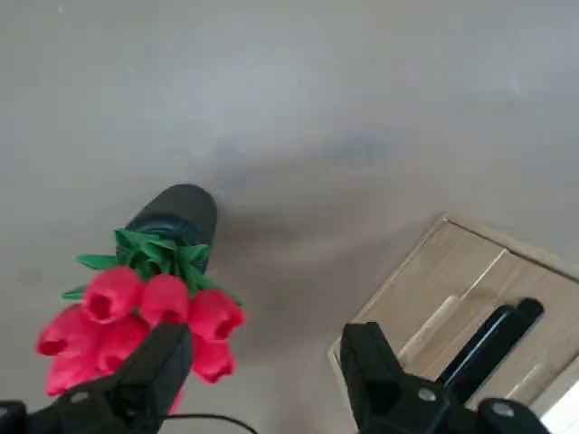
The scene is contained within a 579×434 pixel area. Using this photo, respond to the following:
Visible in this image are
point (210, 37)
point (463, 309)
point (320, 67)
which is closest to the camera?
point (463, 309)

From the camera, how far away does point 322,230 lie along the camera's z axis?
0.590m

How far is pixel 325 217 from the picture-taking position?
58.5 centimetres

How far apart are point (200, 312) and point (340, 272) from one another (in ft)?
1.314

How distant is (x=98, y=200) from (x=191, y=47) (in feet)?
0.866

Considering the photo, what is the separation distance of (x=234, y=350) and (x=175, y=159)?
34.7 cm

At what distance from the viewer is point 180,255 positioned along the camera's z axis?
30.3 centimetres

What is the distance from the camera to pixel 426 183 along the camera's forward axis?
1.958 ft

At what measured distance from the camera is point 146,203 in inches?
21.11

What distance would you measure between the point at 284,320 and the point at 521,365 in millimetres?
366

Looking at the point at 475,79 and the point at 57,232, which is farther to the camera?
the point at 475,79

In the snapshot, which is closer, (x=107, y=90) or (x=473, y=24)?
(x=107, y=90)

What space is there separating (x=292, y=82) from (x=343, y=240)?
0.269m

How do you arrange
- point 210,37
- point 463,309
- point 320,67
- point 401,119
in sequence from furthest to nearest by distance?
1. point 401,119
2. point 320,67
3. point 210,37
4. point 463,309

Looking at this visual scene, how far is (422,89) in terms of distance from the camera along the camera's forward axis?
55.4 centimetres

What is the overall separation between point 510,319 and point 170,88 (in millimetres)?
525

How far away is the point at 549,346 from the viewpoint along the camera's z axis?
1.147 ft

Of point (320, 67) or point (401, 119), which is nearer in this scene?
point (320, 67)

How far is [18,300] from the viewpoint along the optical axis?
54.6cm

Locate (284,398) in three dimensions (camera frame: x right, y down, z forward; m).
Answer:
(-0.015, 0.341, 0.667)

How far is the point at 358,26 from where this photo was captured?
51.6cm

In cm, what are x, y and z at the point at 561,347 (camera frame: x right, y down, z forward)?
(26.4, 12.5, 34.0)

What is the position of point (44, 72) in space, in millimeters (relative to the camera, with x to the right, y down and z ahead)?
(-337, -202, 472)
